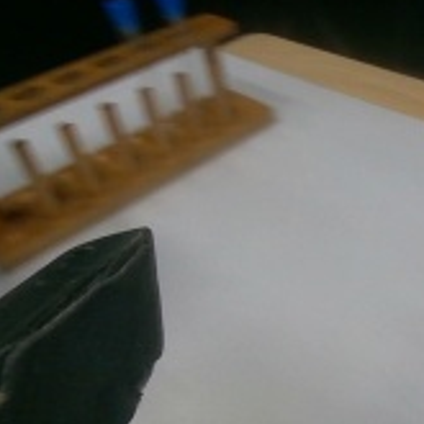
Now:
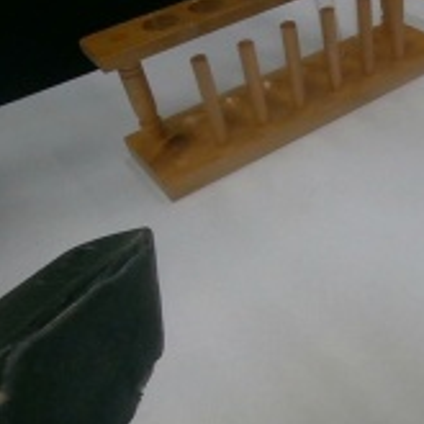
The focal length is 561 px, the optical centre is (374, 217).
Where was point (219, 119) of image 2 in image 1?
[50, 194]
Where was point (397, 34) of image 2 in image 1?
[219, 104]
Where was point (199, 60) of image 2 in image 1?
[21, 144]
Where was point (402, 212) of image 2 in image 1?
[219, 263]
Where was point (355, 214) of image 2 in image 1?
[178, 269]
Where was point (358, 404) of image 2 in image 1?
out of view
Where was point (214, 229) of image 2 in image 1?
hidden
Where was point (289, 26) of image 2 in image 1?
[108, 107]
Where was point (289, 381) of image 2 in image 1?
out of view
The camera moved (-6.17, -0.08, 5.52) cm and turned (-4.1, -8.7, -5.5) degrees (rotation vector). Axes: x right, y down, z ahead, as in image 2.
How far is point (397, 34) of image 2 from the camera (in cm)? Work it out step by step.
Match in image 1: (219, 104)
Lens distortion: small
Corrected for the turn = (219, 104) rotated by (4.1, 8.7, 5.5) degrees = (319, 55)
Parallax in x = 319 - 397 = -78 px
Pixels from centre = 319 - 374 = -55 px
Depth = (focal length * move right - pixels from centre * move ahead) / parallax = (561 * (-6.17) - (-55) * 5.52) / (-78) = (-3461.37 - (-303.6)) / (-78) = -3157.77 / (-78) = 40.5 cm
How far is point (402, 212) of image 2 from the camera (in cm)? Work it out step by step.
Match in image 1: (219, 263)
Lens distortion: small
Corrected for the turn = (219, 263) rotated by (4.1, 8.7, 5.5) degrees = (306, 211)
Parallax in x = 306 - 402 = -96 px
Pixels from centre = 306 - 374 = -68 px
Depth = (focal length * move right - pixels from centre * move ahead) / parallax = (561 * (-6.17) - (-68) * 5.52) / (-96) = (-3461.37 - (-375.36)) / (-96) = -3086.01 / (-96) = 32.1 cm
